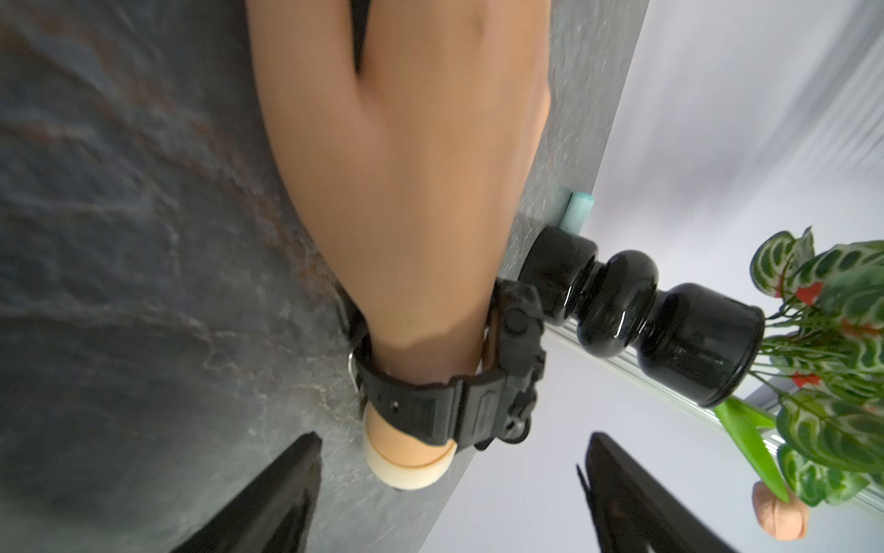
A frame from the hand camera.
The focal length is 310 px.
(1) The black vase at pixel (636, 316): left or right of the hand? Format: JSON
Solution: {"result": "right"}
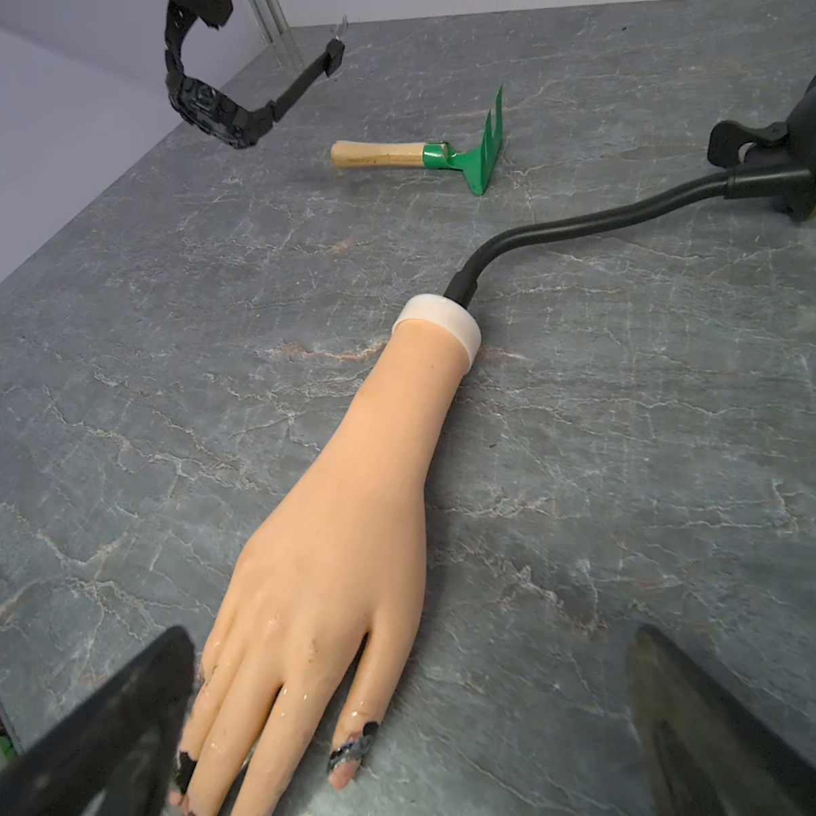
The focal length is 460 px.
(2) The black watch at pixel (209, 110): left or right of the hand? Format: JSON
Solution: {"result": "left"}
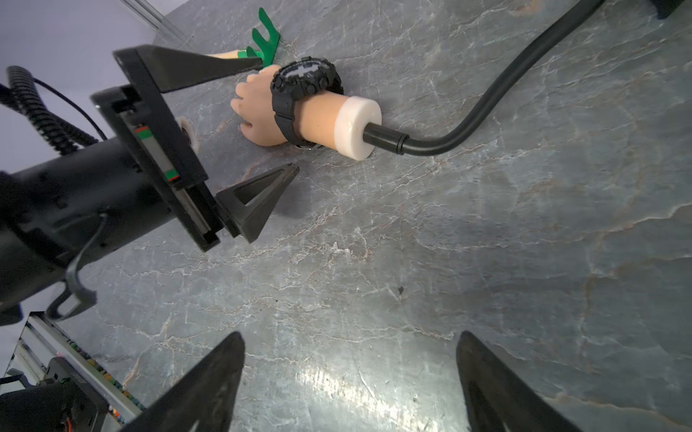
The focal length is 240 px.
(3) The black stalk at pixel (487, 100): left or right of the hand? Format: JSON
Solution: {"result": "right"}
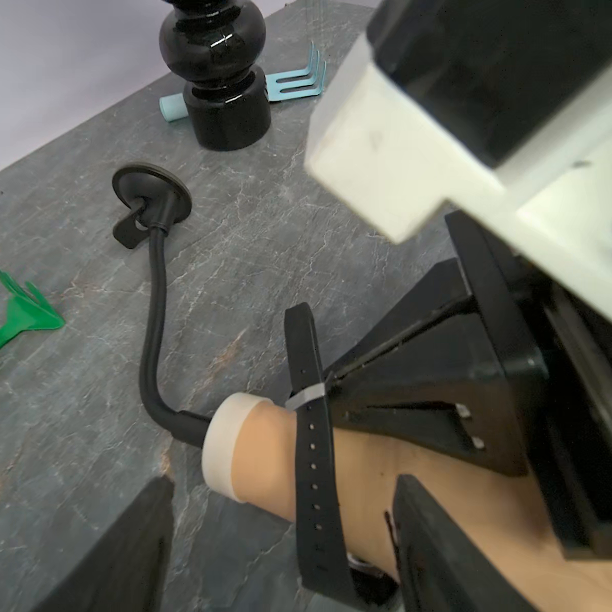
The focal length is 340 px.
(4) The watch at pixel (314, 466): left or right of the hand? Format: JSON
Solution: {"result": "right"}
